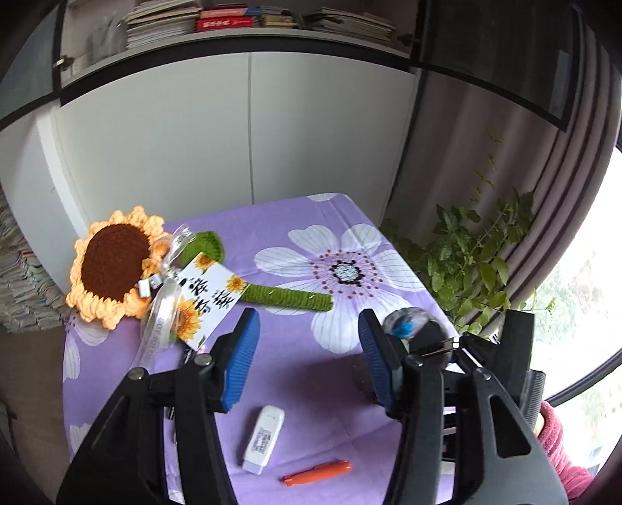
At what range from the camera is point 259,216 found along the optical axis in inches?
16.92

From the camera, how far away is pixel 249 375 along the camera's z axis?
0.234 m

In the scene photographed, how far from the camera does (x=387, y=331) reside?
189 mm

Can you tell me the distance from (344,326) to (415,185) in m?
0.732

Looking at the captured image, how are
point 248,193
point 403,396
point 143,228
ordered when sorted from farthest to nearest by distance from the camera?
point 248,193 > point 143,228 > point 403,396

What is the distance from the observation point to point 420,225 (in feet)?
2.812

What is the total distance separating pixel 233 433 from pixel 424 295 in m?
0.316

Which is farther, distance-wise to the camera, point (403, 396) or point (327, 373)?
point (327, 373)

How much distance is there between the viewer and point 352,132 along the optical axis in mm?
645

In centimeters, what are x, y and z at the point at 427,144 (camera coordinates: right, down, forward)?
(40.5, -38.8, 70.9)

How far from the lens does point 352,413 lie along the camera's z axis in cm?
21.1

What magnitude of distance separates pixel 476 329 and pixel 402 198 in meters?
0.606

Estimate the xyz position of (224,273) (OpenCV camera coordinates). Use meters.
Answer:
(-0.113, 0.025, 0.291)

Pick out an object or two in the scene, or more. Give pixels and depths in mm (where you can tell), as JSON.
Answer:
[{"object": "pen holder", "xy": [408, 323], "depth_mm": 190}, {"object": "white correction-tape case", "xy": [263, 439], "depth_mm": 173}, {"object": "window", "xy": [583, 280]}]

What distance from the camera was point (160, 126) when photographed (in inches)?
16.29

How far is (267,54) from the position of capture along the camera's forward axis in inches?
15.68

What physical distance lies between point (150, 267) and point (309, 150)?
53.1 cm

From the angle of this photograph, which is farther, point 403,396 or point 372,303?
point 372,303
